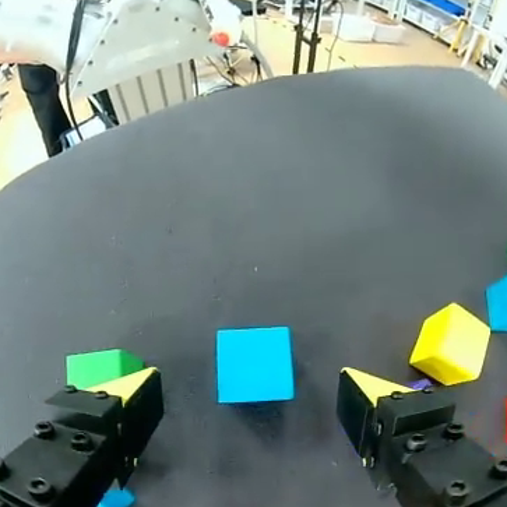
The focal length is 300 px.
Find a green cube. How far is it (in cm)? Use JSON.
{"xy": [88, 369], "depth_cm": 10.7}
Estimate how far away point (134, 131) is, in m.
0.219
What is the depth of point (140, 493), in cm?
10.7
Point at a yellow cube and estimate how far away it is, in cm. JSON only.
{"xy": [451, 344], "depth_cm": 11.6}
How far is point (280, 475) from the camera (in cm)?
11.6
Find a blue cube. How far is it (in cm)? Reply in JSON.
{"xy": [256, 375], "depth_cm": 11.1}
